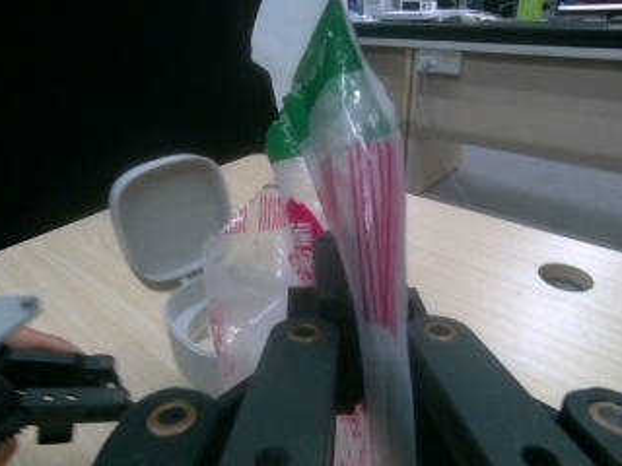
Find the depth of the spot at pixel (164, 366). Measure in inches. 13.8
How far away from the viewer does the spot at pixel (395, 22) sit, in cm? 159.8
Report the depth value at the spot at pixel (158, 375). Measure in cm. 34.0
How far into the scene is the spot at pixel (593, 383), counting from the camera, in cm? 31.8
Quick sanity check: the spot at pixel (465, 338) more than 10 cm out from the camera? No.
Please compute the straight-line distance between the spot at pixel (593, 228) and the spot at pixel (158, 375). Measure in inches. 77.0
